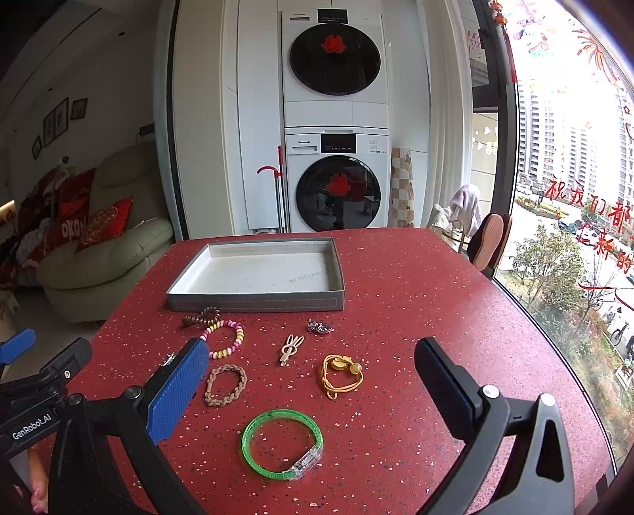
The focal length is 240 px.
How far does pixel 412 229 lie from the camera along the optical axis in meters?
0.670

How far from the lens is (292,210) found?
4.619ft

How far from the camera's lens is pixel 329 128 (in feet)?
3.862

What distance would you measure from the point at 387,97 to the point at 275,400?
57.92 inches

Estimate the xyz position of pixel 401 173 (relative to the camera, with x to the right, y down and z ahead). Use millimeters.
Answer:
(570, -604, 1353)

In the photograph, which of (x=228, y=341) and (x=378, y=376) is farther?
(x=228, y=341)

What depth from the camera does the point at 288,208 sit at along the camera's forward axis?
4.600ft

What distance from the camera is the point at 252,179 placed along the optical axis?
135.3cm

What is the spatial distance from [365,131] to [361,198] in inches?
15.95

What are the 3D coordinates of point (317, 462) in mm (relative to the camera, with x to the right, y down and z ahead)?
(6, 174, 171)

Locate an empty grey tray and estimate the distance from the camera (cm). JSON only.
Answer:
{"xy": [254, 304], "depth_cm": 36.1}

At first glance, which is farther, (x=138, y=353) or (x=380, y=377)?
(x=138, y=353)

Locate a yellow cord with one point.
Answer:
(341, 374)

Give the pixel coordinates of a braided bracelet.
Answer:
(225, 385)

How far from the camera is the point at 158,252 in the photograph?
1.039 metres

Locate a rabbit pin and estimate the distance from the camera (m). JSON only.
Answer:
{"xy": [289, 349], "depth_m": 0.298}

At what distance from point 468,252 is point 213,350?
95.4 cm

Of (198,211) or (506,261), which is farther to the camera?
(506,261)

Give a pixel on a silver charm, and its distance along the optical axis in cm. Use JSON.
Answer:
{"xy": [320, 327], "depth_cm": 33.1}

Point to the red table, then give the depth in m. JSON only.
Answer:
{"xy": [416, 301], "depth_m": 0.376}

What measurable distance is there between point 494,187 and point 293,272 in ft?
3.675

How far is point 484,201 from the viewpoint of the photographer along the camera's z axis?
1.174 metres

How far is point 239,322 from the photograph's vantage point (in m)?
0.350
